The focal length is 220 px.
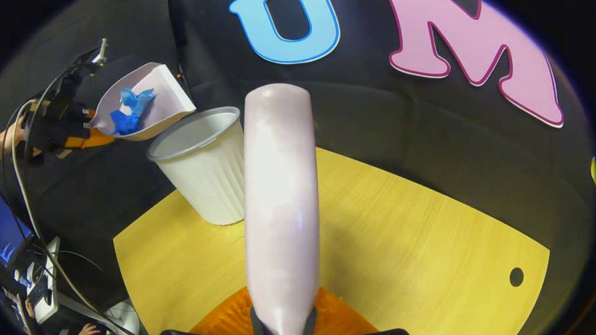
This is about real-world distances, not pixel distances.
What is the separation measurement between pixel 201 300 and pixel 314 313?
0.998 feet

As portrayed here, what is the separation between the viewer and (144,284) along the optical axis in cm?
29.4

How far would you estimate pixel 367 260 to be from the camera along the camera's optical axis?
11.77 inches

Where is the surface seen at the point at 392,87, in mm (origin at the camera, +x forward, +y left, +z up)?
(335, -172, 168)

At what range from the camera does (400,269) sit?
272 millimetres

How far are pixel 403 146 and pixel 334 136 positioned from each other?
6.77 inches

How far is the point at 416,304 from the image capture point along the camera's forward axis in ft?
0.709

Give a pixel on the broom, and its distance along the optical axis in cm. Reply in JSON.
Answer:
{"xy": [282, 217], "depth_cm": 9.6}

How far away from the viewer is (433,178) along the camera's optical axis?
380 mm

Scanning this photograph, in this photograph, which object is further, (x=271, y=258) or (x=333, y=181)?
(x=333, y=181)

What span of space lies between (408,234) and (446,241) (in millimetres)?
77

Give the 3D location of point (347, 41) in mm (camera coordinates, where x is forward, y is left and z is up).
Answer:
(325, -97, 269)

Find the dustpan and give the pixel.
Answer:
[142,103]

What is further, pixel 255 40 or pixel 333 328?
pixel 255 40

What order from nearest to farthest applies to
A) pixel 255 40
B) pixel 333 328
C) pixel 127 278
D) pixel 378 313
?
pixel 333 328 < pixel 378 313 < pixel 127 278 < pixel 255 40

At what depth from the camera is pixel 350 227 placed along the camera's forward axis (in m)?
0.358

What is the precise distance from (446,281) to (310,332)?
304 mm

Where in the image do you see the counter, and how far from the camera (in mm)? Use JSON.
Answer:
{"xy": [416, 250], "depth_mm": 292}

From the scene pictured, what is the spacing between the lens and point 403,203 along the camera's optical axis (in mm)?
379

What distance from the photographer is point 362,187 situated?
16.92 inches

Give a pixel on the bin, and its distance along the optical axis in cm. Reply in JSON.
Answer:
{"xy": [207, 164], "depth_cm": 32.0}
